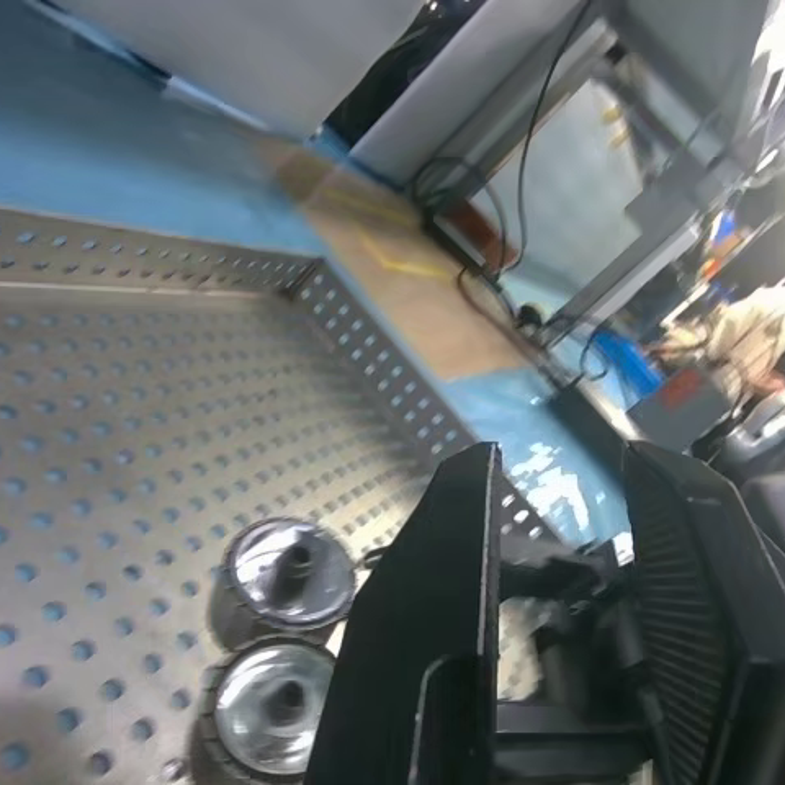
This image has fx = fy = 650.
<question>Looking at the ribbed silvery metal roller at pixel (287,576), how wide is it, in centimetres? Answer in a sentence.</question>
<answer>The real-world width of the ribbed silvery metal roller at pixel (287,576) is close to 3.9 centimetres.</answer>
